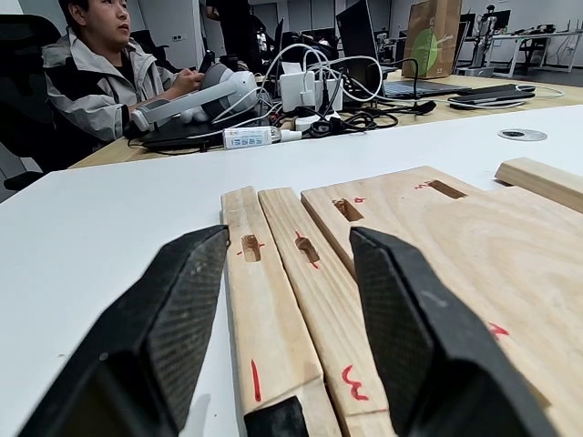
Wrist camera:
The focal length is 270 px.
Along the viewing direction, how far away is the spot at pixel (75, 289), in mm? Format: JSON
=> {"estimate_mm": 205}
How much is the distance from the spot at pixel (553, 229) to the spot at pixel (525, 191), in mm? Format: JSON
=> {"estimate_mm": 65}
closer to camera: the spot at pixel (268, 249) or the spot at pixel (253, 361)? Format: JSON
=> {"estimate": "spot at pixel (253, 361)"}
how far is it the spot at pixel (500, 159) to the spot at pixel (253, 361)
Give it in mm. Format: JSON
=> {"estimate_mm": 371}
